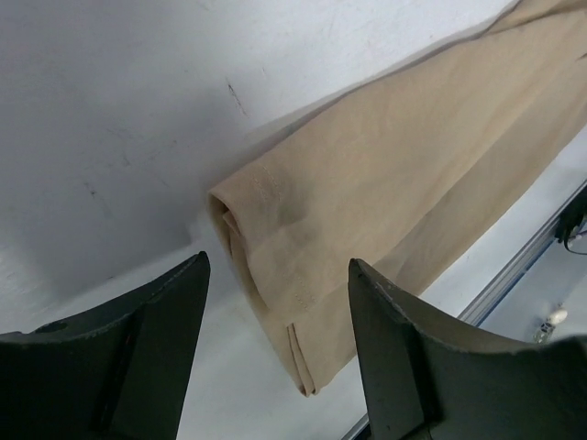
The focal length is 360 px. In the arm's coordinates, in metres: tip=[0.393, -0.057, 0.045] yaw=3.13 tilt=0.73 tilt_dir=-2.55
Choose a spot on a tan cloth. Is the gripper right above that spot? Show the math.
Tan cloth: pixel (396, 178)
Where the gripper would land: (254, 245)
Gap right in the picture ≈ 0.096 m
Gap up in the picture ≈ 0.012 m
Picture right, in the arm's axes = (cos(yaw), sin(yaw)) = (cos(3.13), sin(3.13)) = (-1.000, 0.012)
Picture up, in the arm's axes = (-sin(yaw), cos(yaw)) = (-0.012, -1.000)
Move = gap right · picture right + gap up · picture up = 0.096 · (-1.000, 0.012) + 0.012 · (-0.012, -1.000) = (-0.096, -0.011) m
Target = tip + move = (0.393, -0.057) + (-0.096, -0.011) = (0.297, -0.068) m
Length of the move = √((-0.096)² + (-0.011)²) = 0.097 m
Lined up (within 0.02 m)? 0.097 ≥ 0.02, so no
